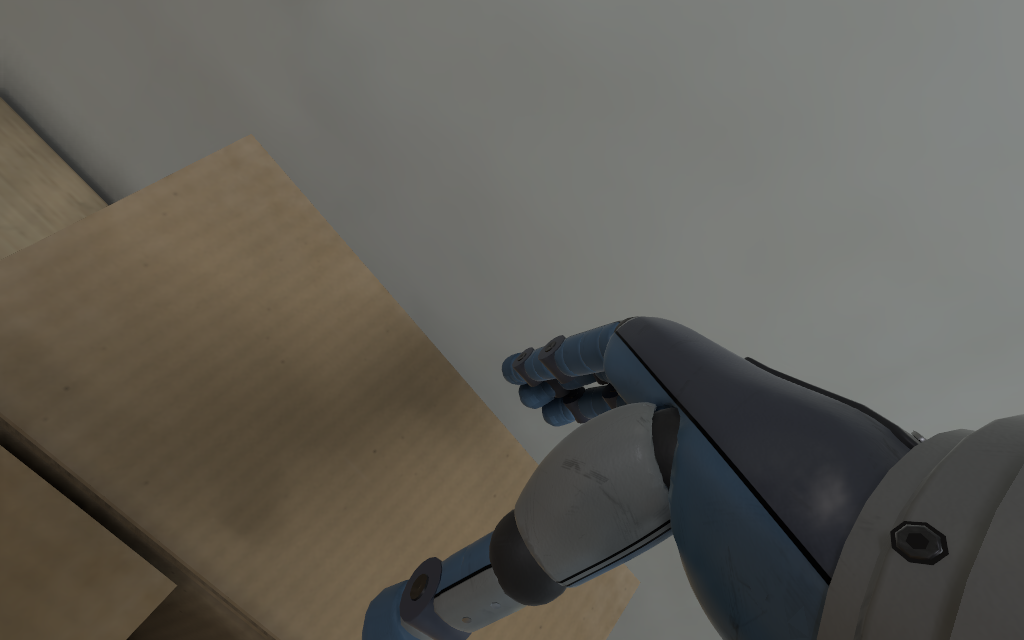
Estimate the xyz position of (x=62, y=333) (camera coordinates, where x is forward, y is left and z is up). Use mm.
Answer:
(141, 155, -5)

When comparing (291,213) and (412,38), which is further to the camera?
(412,38)

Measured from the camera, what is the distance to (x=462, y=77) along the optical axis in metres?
0.22

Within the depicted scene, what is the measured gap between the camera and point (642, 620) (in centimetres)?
39.3

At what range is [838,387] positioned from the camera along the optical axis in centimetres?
24.8

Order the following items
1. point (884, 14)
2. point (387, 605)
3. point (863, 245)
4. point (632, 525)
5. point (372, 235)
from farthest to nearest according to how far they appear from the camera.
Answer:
1. point (372, 235)
2. point (863, 245)
3. point (884, 14)
4. point (387, 605)
5. point (632, 525)

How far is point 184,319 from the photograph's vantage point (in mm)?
156

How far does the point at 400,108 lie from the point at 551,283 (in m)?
0.14

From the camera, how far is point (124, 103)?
28.0 centimetres

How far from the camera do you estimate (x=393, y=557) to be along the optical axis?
0.590ft

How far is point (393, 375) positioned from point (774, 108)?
221 mm

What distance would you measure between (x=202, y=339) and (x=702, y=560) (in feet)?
0.59

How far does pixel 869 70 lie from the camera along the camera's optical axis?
18.2cm

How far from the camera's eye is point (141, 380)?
14.9cm

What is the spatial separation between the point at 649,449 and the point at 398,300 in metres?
0.25

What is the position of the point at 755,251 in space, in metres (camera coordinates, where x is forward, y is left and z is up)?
(0.226, -0.135, 0.038)

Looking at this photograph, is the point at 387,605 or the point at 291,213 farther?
the point at 291,213

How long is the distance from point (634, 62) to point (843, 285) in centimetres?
16.3

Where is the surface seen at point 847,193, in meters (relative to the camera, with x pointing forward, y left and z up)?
(0.204, -0.167, 0.063)

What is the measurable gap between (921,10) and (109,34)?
1.443ft

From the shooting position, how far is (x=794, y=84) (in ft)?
0.62

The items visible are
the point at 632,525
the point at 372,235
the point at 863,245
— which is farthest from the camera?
the point at 372,235

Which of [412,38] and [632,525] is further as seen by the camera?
[412,38]
